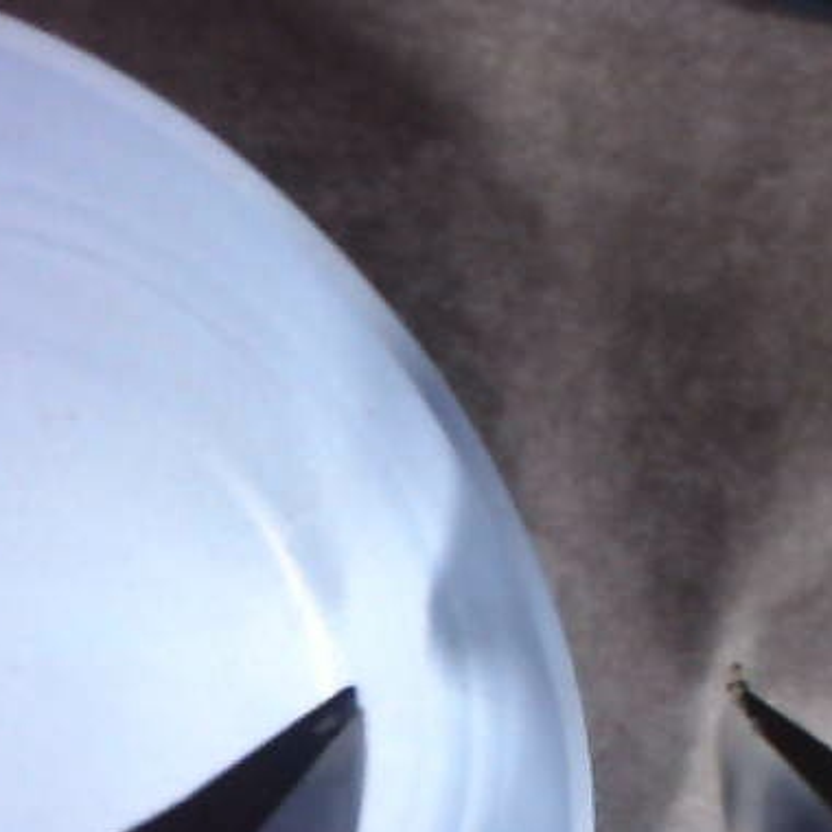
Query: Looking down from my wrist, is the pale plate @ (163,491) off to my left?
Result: Yes.
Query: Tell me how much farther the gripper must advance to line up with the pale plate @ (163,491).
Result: 37 mm.
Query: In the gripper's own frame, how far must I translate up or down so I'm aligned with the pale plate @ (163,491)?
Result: Up 23 mm.
